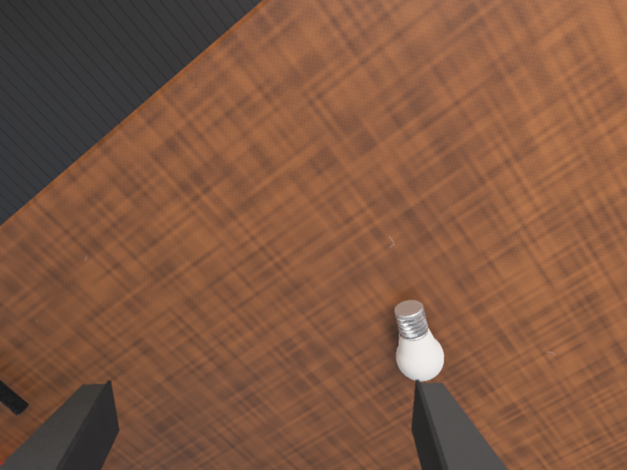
### Estimate how far from the lens the bulb at <416, 343> is. (in inches) No need to be exact.
approx. 10 inches

### What's the distance to the spot at pixel <143, 206> from the camera position (inches)? No need to be exact.
approx. 9 inches

### Where along the depth axis is the spot at pixel <113, 251>, counting from the camera (inches)? No need to be exact.
approx. 10 inches

### Where along the depth axis is the spot at pixel <555, 348>, counting from the camera (inches)? No need to be exact.
approx. 11 inches

### Is the gap between the camera and the spot at pixel <156, 374> smaller than 20 inches? Write 1 for yes and 0 for no.
1

### Estimate the real-world distance between the spot at pixel <113, 251> and the bulb at <416, 343>. (in inches) No need to be exact.
approx. 6 inches

### Which one's further back, the spot at pixel <490, 33> or the spot at pixel <482, 408>?
the spot at pixel <482, 408>

### What's the distance to the spot at pixel <509, 392> from the camera position (inches)? No need to be exact.
approx. 11 inches

